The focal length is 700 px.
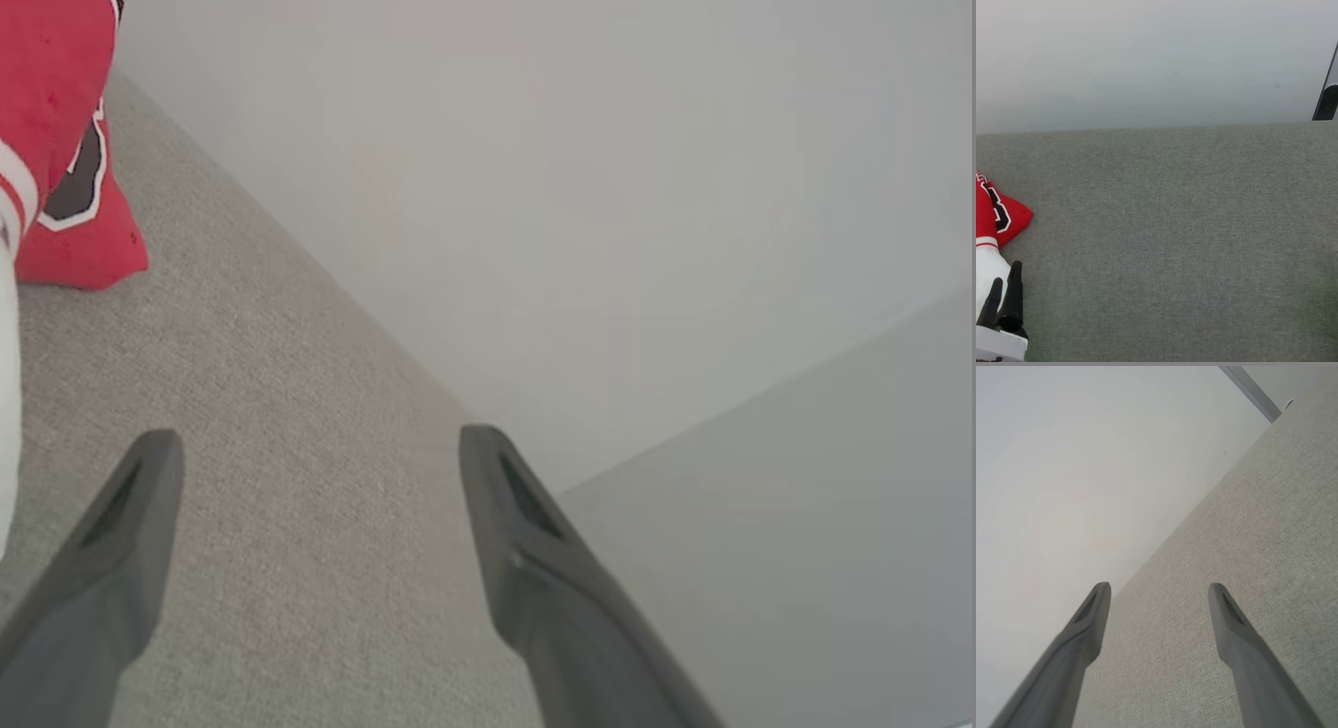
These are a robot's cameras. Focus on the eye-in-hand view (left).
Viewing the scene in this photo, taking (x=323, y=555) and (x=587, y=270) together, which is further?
(x=587, y=270)

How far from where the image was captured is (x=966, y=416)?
80.4 cm

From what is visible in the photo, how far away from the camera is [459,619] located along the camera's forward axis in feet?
1.010

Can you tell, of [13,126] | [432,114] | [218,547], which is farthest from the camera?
[432,114]

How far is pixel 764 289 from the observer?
68.4 centimetres

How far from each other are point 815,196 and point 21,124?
24.53 inches

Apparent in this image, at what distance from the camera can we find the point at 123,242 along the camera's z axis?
0.217m

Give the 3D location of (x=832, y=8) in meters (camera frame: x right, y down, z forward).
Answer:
(0.246, -0.256, 0.544)

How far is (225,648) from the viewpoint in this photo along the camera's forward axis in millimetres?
196

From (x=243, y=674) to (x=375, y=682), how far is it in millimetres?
60

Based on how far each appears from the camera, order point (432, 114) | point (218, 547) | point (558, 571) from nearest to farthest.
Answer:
point (558, 571), point (218, 547), point (432, 114)

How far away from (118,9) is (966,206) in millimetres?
693

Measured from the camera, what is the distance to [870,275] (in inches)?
27.20

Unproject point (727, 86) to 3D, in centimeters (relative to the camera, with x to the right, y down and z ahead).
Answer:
(17.9, -20.9, 56.5)

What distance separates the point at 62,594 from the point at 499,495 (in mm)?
52

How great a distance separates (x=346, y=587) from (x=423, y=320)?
0.405 meters

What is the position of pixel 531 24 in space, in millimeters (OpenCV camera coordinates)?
(32, -244, 507)

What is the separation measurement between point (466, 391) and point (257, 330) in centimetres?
41.4

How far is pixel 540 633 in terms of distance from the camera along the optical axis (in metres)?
0.079

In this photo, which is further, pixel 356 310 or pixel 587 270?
pixel 587 270

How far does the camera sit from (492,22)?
0.501 meters

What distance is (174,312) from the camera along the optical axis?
252 millimetres

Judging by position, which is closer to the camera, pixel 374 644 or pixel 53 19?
pixel 53 19
